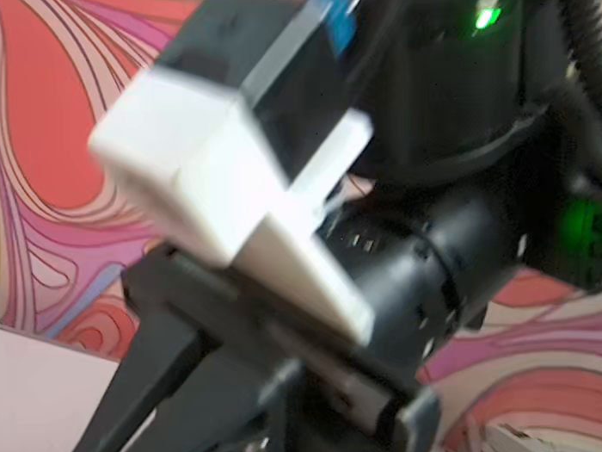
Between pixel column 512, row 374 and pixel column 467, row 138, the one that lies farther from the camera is pixel column 512, row 374.
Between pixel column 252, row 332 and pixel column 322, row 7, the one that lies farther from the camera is pixel column 252, row 332.
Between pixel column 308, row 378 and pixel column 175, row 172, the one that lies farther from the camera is pixel column 308, row 378.
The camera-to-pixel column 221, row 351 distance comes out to 16.2 centimeters.
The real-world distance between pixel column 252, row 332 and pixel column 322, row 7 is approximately 8.3 centimeters.
